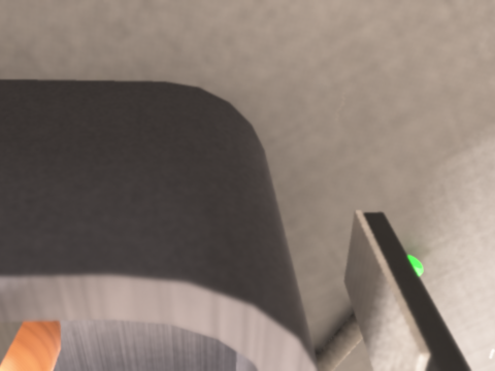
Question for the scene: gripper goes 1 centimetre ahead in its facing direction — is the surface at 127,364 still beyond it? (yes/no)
Yes
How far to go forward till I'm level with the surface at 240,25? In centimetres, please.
2.9 centimetres
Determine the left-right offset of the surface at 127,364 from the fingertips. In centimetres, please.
2.9 centimetres to the left
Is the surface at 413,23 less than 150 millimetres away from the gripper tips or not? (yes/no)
Yes
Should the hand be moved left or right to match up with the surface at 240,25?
Right
